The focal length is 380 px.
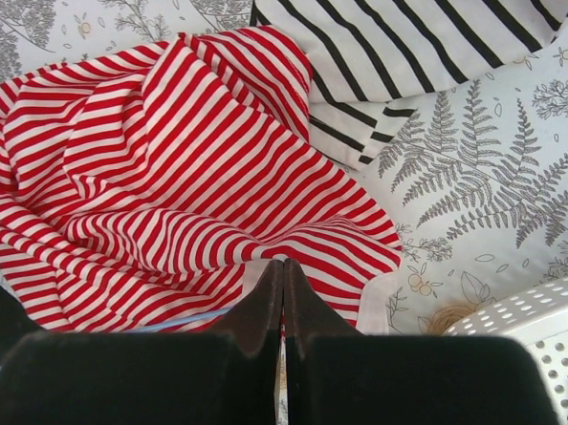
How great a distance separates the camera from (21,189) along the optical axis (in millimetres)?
258

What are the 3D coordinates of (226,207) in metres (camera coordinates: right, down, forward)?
(-0.039, -0.003, 0.255)

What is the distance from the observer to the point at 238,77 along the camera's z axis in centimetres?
22.5

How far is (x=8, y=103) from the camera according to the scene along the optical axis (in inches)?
10.26

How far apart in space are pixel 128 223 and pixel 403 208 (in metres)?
0.187

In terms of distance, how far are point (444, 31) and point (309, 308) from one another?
0.207 m

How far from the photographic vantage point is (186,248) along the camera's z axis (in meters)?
0.240

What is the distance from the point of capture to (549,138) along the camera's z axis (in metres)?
0.237

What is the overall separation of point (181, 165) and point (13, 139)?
0.359ft

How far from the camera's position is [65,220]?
0.869ft

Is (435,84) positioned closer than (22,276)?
Yes

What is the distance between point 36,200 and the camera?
0.266m

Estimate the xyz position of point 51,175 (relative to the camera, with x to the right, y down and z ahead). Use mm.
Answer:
(-161, -26, 259)

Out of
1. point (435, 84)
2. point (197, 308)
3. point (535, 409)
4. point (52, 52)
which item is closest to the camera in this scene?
point (535, 409)

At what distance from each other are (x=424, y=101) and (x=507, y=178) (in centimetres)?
7.5

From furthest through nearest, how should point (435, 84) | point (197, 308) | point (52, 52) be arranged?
point (52, 52)
point (197, 308)
point (435, 84)

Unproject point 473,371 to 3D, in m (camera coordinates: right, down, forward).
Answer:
(0.016, 0.014, 0.031)

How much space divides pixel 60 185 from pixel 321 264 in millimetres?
191

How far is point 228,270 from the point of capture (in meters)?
0.253

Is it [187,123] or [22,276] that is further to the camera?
[22,276]

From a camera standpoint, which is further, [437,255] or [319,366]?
[437,255]

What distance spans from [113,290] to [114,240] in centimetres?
3.4

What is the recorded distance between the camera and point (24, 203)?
0.864 ft
